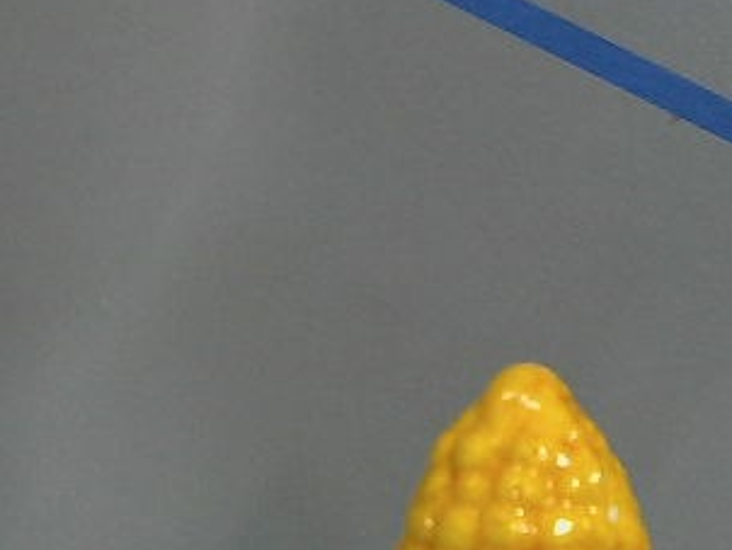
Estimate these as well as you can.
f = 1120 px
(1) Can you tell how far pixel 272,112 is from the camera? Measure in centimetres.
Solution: I'd say 31.9 cm.
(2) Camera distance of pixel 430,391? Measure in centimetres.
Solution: 31.6 cm.
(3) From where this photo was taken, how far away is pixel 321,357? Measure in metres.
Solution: About 0.321 m.
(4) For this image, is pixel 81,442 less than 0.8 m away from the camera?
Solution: yes
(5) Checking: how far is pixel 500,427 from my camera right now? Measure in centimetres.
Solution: 14.9 cm or so.
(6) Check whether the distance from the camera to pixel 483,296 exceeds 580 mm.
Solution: no
